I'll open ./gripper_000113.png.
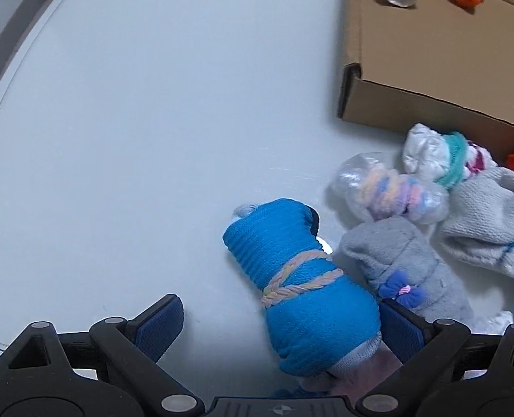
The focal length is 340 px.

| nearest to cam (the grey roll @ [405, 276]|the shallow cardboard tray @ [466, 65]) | the grey roll |
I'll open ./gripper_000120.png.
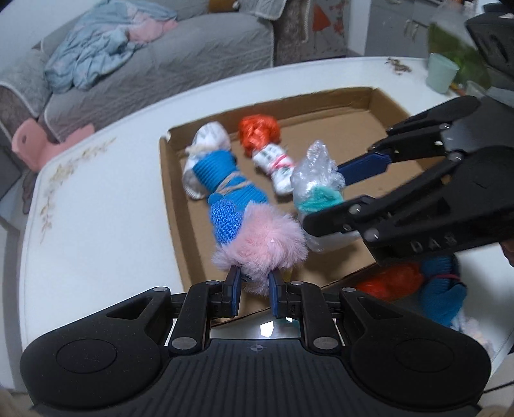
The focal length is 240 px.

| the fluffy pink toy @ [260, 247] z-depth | 134 millimeters |
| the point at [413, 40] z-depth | 765 millimeters |
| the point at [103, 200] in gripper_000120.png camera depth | 261 millimeters |
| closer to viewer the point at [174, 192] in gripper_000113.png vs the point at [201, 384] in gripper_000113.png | the point at [201, 384] in gripper_000113.png |
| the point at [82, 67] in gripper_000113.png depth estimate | 241 millimeters |
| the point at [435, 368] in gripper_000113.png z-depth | 65 millimeters |
